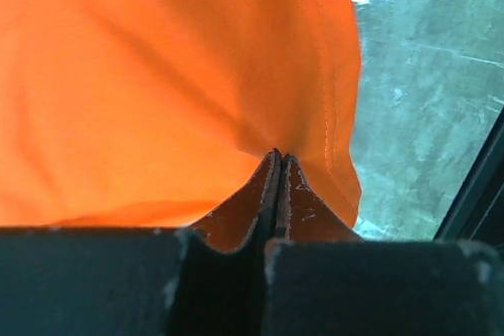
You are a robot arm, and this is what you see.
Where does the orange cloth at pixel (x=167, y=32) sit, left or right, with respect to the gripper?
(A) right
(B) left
(B) left
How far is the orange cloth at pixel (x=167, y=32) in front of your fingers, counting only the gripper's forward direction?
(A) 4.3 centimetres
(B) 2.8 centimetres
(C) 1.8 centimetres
(A) 4.3 centimetres
